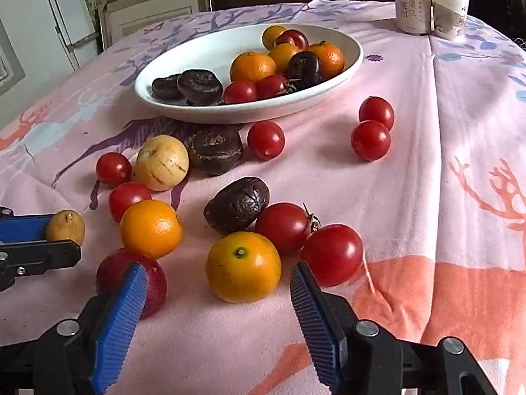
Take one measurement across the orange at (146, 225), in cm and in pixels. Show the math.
Real size ≈ 3.7 cm
Opposite edges: (123, 215), (181, 240)
Size in the image = sqrt((181 - 123)^2 + (240 - 215)^2) = 63 px
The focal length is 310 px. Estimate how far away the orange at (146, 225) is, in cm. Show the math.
Distance from the camera = focal length * real size / size in the image = 310 * 3.7 / 63 = 18.2 cm
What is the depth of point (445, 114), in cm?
22.5
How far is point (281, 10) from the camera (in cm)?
56.8
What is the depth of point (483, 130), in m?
0.196
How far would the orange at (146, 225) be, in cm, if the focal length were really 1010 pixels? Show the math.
Distance from the camera = focal length * real size / size in the image = 1010 * 3.7 / 63 = 59.3 cm
